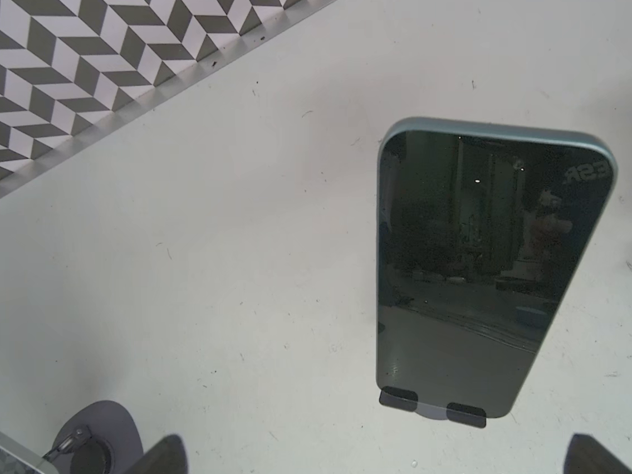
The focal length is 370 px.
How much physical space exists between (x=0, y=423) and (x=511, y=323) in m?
0.432

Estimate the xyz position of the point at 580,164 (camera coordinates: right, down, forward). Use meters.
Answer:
(0.075, -0.019, 0.096)

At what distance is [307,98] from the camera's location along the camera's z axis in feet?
1.094

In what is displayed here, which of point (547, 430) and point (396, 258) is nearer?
point (396, 258)

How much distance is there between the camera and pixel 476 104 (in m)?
0.279

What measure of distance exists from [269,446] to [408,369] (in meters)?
0.151

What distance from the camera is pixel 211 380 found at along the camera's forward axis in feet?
0.995

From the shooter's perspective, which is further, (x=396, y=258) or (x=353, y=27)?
(x=353, y=27)

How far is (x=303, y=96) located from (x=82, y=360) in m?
0.289

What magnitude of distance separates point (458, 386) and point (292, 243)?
6.69 inches

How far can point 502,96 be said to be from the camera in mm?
274

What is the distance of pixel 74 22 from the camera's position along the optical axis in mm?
332

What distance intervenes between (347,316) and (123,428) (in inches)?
7.97

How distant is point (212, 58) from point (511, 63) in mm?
281

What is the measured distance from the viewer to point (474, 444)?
230 mm

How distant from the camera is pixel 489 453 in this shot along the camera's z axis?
22.6 centimetres

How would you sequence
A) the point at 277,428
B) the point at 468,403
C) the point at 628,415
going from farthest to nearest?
1. the point at 277,428
2. the point at 628,415
3. the point at 468,403

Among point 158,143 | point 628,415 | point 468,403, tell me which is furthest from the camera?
point 158,143

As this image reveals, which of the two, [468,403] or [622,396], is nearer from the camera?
[468,403]

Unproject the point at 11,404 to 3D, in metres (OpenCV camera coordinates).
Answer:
(-0.262, 0.139, 0.362)

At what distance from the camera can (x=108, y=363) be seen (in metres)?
0.338

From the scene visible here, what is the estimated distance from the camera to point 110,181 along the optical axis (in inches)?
14.92

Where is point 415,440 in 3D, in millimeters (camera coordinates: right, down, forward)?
(69, 131, 243)
